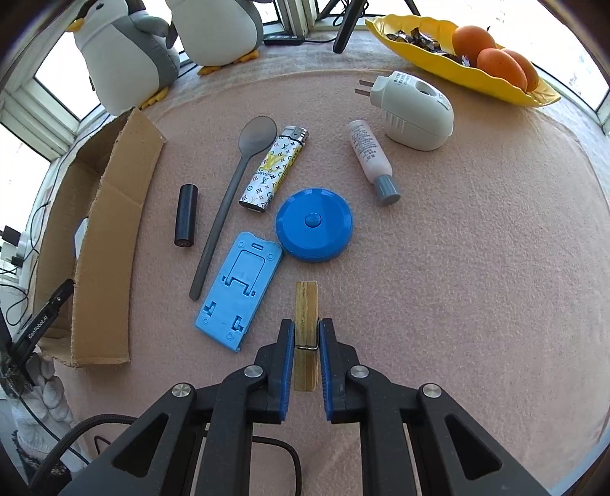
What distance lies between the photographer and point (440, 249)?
0.464 feet

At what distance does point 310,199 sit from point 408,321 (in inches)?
3.94

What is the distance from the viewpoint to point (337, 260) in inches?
5.95

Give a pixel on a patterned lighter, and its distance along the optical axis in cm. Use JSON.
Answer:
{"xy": [274, 169], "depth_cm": 16.5}

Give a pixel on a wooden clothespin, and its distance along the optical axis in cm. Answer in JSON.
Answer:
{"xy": [306, 301], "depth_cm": 12.5}

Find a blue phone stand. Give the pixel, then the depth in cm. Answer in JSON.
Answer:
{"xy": [240, 290], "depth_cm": 15.0}

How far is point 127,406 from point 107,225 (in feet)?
0.55

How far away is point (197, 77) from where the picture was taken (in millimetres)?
260

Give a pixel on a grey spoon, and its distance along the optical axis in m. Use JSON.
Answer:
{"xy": [229, 198], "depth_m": 0.170}

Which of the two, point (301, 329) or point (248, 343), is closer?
point (301, 329)

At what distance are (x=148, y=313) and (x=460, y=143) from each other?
0.31 meters

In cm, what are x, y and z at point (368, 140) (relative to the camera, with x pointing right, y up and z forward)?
(4.5, 9.0, 14.8)

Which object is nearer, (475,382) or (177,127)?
(475,382)

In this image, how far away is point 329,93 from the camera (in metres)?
0.19

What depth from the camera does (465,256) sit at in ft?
0.45

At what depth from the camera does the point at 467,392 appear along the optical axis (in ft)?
0.37

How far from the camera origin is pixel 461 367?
0.12 metres

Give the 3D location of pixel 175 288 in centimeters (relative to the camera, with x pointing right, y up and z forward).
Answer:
(-10.4, -1.9, 16.6)

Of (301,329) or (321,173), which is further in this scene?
(321,173)

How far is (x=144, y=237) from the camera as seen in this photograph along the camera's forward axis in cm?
18.5

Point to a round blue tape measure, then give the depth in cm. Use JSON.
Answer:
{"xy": [315, 225], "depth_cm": 14.5}

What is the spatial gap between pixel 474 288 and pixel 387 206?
3.35 inches

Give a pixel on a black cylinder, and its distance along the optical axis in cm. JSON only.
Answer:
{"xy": [185, 214], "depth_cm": 16.5}
